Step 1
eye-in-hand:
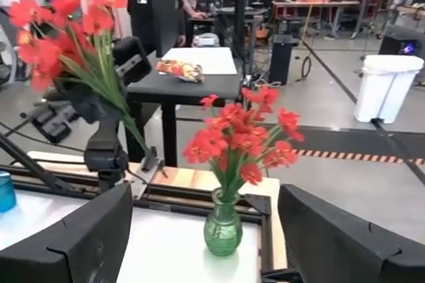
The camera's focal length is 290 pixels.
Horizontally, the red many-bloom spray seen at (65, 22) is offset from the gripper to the left.
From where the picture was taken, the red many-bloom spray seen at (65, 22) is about 29.0cm away.
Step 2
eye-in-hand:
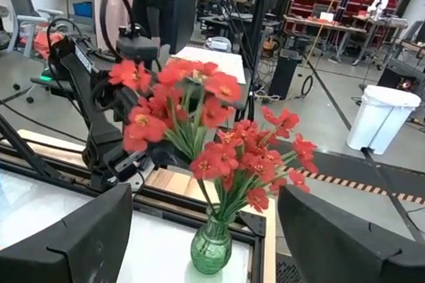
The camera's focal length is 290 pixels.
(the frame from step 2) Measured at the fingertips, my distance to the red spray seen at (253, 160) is 26.6cm.
